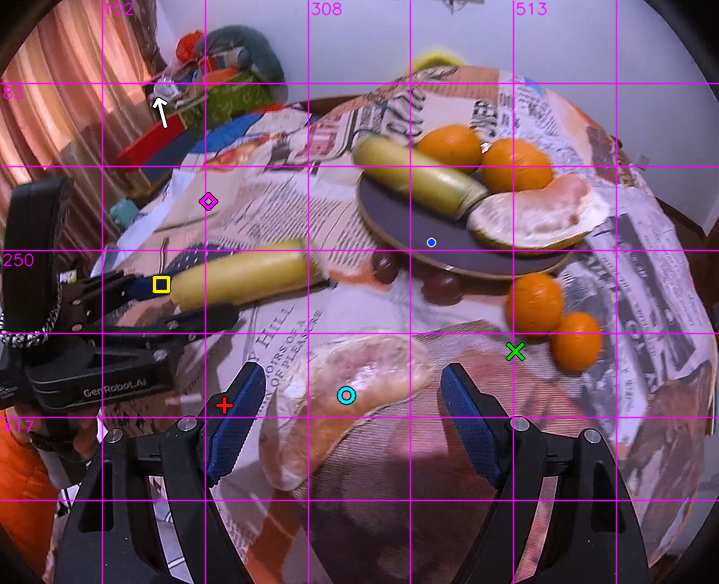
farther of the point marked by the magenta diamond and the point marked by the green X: The point marked by the magenta diamond
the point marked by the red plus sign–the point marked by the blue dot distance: 6.5 inches
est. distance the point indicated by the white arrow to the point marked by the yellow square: 71.9 inches
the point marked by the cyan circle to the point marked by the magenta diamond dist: 12.7 inches
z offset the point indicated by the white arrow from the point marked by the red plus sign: 38.5 inches
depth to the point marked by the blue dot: 7.5 inches
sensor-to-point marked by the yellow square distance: 7.0 inches
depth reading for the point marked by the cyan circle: 5.1 inches
